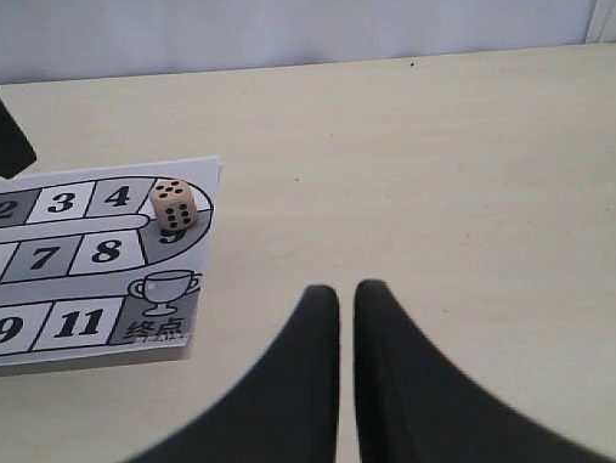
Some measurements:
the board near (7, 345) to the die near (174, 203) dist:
135 millimeters
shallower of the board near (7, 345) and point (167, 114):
the board near (7, 345)
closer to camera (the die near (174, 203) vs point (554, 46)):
the die near (174, 203)
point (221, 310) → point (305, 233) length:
87 millimeters
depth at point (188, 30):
650 millimeters
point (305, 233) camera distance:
434 millimeters
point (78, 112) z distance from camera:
619 millimeters
